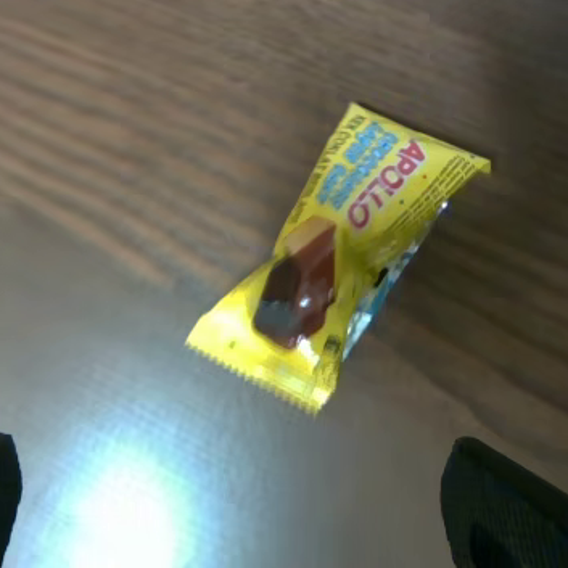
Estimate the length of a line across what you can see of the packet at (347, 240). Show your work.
True size ≈ 10.6 cm
Opposite edges: (250, 378), (422, 134)
Apparent size = √((422 - 250)² + (378 - 134)²) = 299 px
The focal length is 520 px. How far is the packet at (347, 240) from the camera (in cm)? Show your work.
Depth = focal length × true size / apparent size = 520 × 10.6 / 299 = 18.4 cm
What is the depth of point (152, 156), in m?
0.22
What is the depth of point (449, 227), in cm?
20.2
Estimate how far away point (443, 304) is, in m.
0.20
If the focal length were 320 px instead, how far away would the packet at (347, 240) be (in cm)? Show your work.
Depth = focal length × true size / apparent size = 320 × 10.6 / 299 = 11.3 cm
